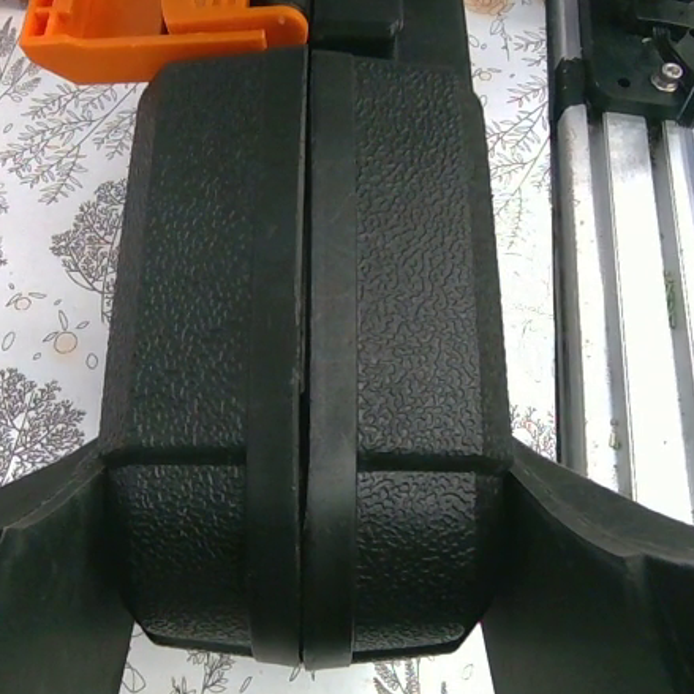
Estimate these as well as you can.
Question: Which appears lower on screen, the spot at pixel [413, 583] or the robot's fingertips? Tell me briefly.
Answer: The spot at pixel [413, 583] is lower in the photo.

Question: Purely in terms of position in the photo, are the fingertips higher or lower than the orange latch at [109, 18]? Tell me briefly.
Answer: The fingertips are lower in the photo.

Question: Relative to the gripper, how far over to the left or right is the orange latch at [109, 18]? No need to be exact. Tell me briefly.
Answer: 40 millimetres to the left.

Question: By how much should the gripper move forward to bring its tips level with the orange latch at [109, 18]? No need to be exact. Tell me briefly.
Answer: Roughly 51 millimetres.

